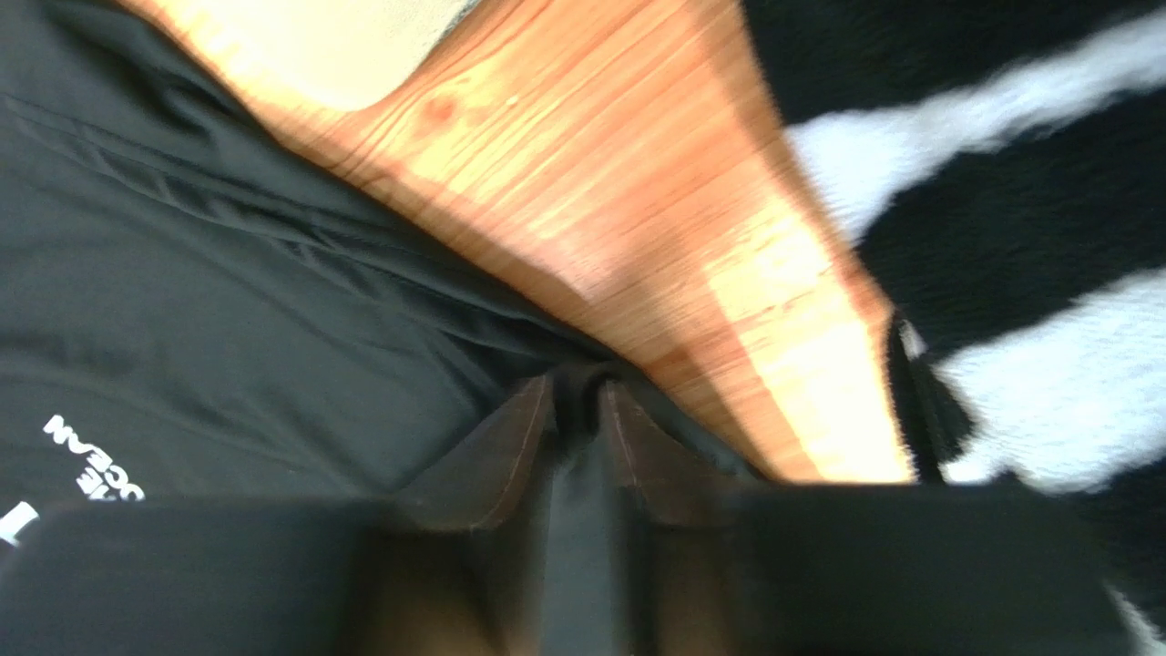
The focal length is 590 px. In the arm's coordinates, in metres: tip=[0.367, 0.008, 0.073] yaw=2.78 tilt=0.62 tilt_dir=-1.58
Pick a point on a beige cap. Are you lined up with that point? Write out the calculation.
Beige cap: pixel (342, 46)
Going straight down, the gripper lands at: (615, 327)
Offset right in the picture: about -0.079 m
Offset up in the picture: about 0.089 m
Picture right, in the arm's axes = (cos(yaw), sin(yaw)) = (cos(2.78), sin(2.78)) = (-0.935, 0.354)
Picture up, in the arm's axes = (-sin(yaw), cos(yaw)) = (-0.354, -0.935)
Move = offset right * picture right + offset up * picture up = -0.079 * (-0.935, 0.354) + 0.089 * (-0.354, -0.935) = (0.042, -0.111) m
Target = tip + move = (0.367, 0.008) + (0.042, -0.111) = (0.409, -0.103) m
Length of the move = sqrt(0.042^2 + (-0.111)^2) = 0.119 m
Lined up (within 0.02 m)? 0.119 >= 0.02, so no
